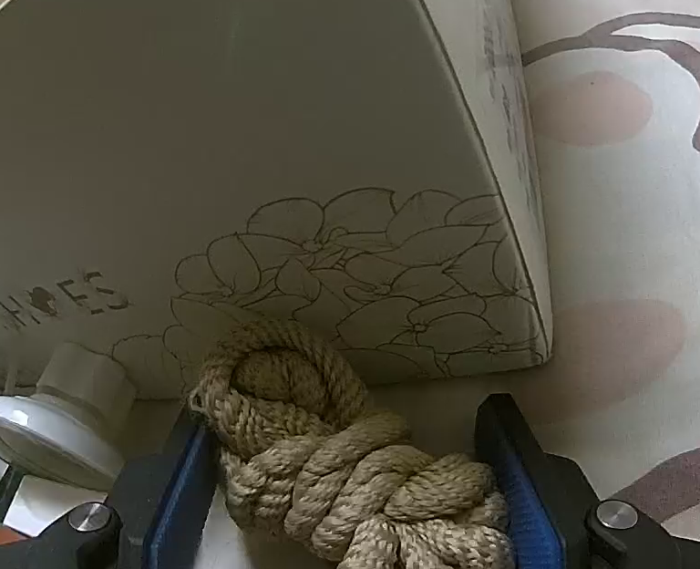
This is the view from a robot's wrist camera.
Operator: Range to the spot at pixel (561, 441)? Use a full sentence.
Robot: From the viewpoint of this photo, the spot at pixel (561, 441) is 106mm away.
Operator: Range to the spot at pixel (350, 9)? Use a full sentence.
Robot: From the viewpoint of this photo, the spot at pixel (350, 9) is 67mm away.
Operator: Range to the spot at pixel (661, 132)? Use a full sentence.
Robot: From the viewpoint of this photo, the spot at pixel (661, 132) is 148mm away.
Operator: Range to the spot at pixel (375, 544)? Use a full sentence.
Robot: From the viewpoint of this photo, the spot at pixel (375, 544) is 84mm away.
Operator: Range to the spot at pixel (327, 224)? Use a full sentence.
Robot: From the viewpoint of this photo, the spot at pixel (327, 224) is 97mm away.
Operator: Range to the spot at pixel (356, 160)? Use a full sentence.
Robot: From the viewpoint of this photo, the spot at pixel (356, 160) is 86mm away.
